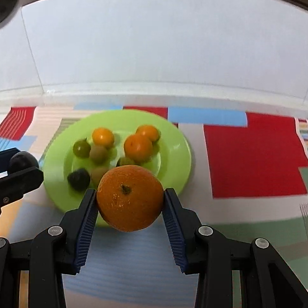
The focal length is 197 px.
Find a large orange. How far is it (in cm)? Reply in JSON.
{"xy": [130, 197], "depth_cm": 10.0}
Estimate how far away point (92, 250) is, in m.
0.20
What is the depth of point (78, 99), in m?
0.39
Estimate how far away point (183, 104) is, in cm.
35.3
